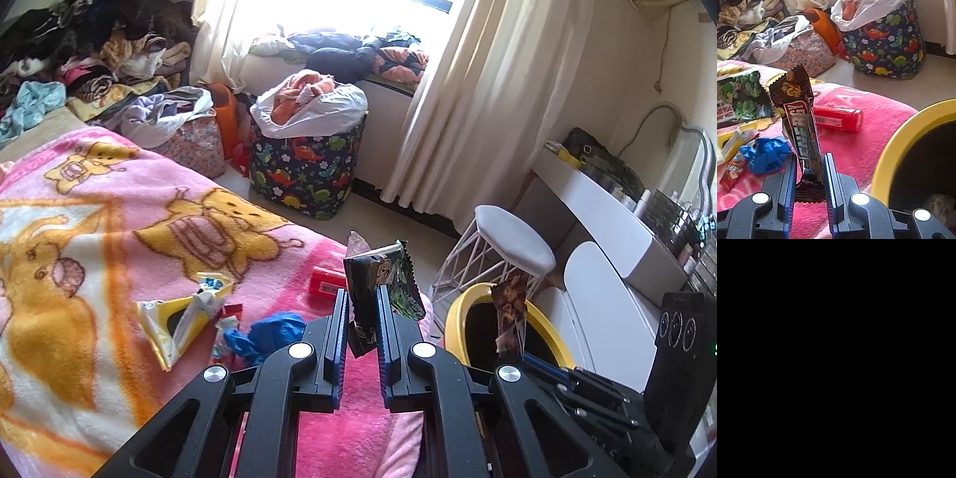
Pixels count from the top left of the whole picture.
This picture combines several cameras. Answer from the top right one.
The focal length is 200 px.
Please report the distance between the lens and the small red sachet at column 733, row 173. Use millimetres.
Its depth is about 279 mm.

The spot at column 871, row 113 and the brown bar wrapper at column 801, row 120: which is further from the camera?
My answer is the spot at column 871, row 113.

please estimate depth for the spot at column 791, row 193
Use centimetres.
The depth is 8.6 cm.

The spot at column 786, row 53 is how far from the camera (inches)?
About 52.1 in.

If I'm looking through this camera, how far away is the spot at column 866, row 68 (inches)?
Roughly 51.0 in.

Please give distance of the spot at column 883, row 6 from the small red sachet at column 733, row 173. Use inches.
They're about 39.8 in apart.

